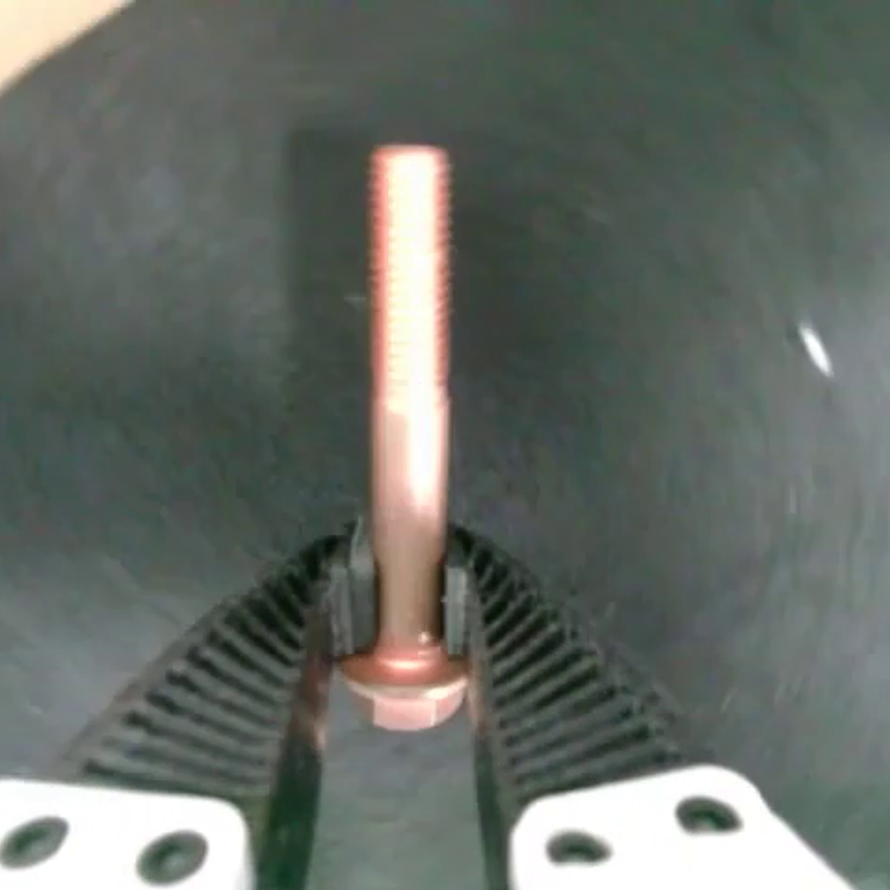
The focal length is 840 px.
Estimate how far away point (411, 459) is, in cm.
11.3
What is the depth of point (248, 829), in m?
0.07
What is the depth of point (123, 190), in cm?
11.4
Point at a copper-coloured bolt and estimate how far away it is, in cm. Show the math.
Location: (409, 682)
Opposite edges: (403, 147), (403, 729)
Size in pixels = 729 − 147 = 582 px
True size ≈ 7.9 cm
Distance from the camera = focal length × true size ÷ size in pixels = 840 × 7.9 ÷ 582 = 11.4 cm
